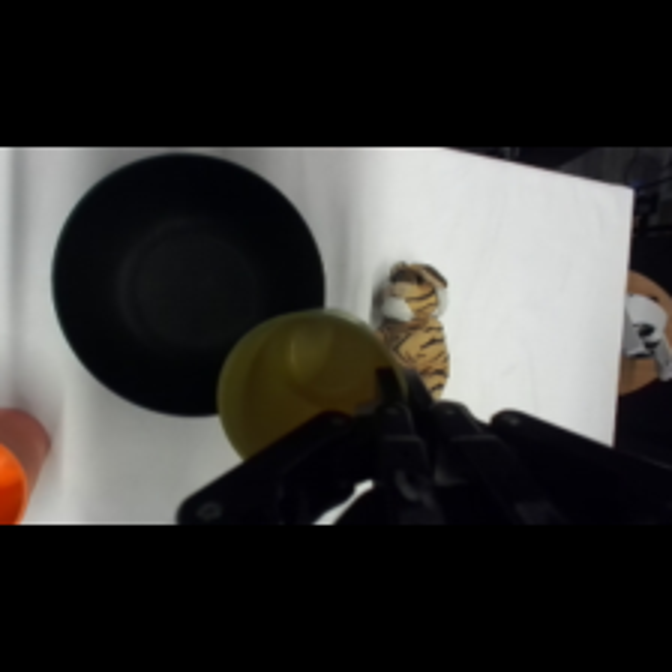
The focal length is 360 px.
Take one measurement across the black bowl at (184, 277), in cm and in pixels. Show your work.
Physical span ≈ 17.2 cm
Edges: (88, 366), (268, 185)
Span in the image = √((268 − 88)² + (366 − 185)²) = 255 px
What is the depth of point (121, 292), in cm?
27.6
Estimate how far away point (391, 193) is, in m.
0.370
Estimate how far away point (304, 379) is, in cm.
21.3
